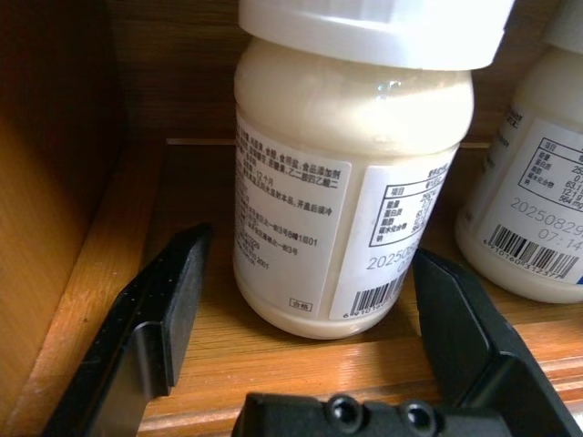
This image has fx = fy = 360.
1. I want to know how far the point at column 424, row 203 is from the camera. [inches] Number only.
3.2
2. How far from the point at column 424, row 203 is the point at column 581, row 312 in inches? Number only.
3.4
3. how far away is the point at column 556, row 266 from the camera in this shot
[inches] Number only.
4.3
